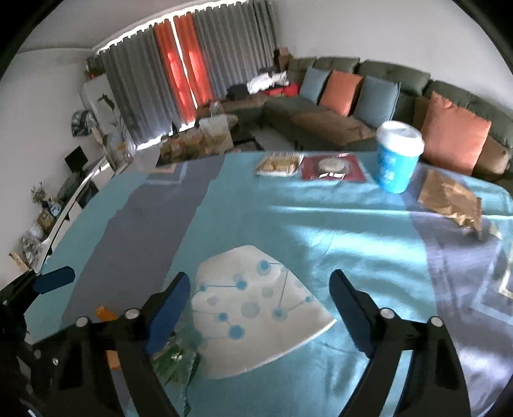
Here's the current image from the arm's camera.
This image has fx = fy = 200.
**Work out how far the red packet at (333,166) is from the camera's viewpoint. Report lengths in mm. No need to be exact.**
Approximately 244mm.

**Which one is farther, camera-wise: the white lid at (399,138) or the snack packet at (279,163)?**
The snack packet is the more distant one.

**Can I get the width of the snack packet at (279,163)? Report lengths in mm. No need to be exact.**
I'd say 58mm.

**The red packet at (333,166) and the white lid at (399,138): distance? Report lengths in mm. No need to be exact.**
Approximately 103mm.

